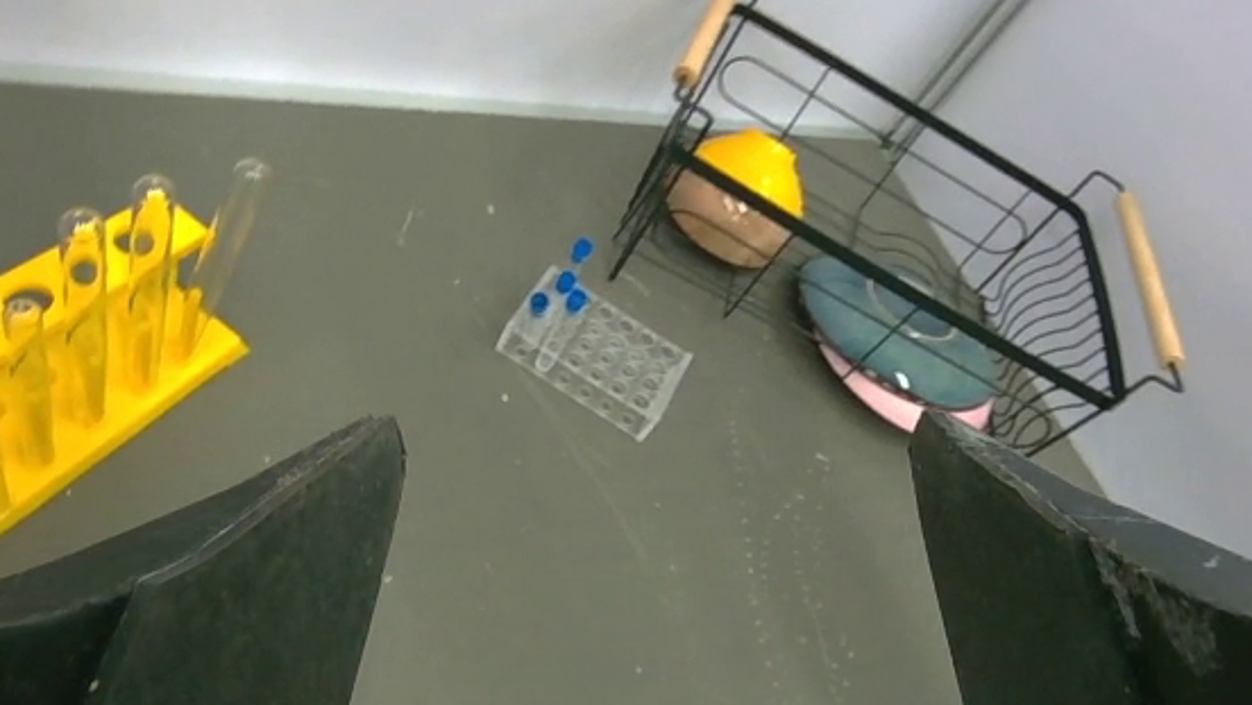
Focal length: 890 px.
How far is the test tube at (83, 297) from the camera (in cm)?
50.5
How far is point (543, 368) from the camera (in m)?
0.673
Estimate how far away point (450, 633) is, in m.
0.533
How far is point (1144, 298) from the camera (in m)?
0.758
